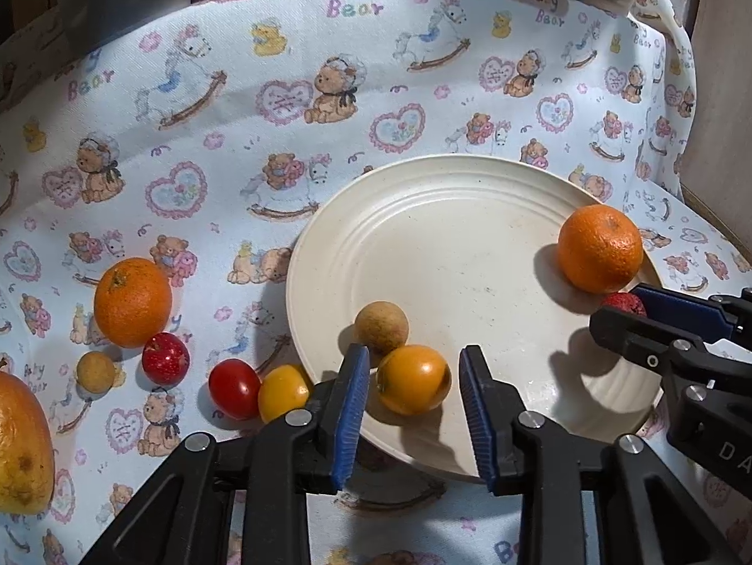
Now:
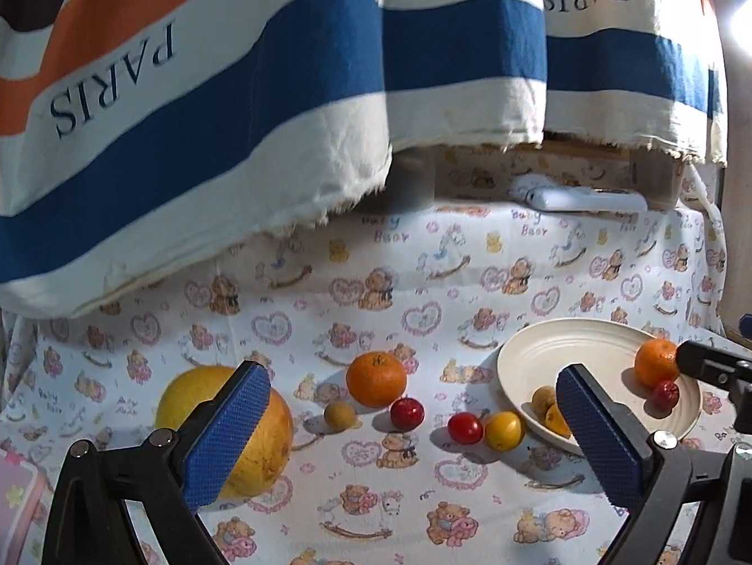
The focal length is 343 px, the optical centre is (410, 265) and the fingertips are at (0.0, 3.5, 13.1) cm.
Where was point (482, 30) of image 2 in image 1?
out of view
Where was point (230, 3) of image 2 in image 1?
out of view
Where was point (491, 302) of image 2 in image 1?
[289, 140]
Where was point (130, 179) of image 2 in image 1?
out of view
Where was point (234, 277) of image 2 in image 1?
out of view
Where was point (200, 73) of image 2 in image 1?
out of view
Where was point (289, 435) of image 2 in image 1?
[36, 431]
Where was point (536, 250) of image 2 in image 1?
[364, 43]
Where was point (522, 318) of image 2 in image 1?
[357, 159]
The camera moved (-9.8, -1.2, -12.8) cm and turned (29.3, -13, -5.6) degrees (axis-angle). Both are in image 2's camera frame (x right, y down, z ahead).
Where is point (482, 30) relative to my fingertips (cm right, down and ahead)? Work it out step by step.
Same point in image 1: out of view, so can't triangulate
Depth by eye ≈ 19.2 cm
Right of the camera ≈ 4.9 cm
Down from the camera ≈ -16.1 cm
Offset = (right, down, depth) − fingertips = (4.9, -16.1, 19.2) − (0.0, 3.5, 13.1) = (4.9, -19.6, 6.1) cm
Would the fingertips close on that exact spot? no
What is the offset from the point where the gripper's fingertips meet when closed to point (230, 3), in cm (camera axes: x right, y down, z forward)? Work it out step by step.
Same point in image 1: out of view, so can't triangulate
Depth by eye ≈ 14.6 cm
Right of the camera ≈ -11.4 cm
Down from the camera ≈ -16.5 cm
Offset = (right, down, depth) − fingertips = (-11.4, -16.5, 14.6) − (0.0, 3.5, 13.1) = (-11.4, -20.0, 1.5) cm
Would the fingertips close on that exact spot? no
